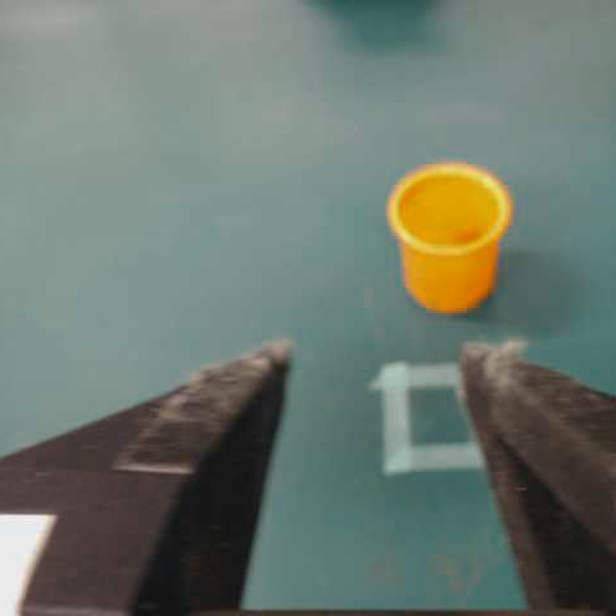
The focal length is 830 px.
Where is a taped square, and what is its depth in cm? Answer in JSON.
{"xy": [421, 416], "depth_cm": 40.8}
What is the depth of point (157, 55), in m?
0.576
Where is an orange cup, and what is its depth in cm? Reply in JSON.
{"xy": [447, 236], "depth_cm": 44.7}
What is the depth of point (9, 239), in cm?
49.6
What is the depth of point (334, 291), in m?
0.454
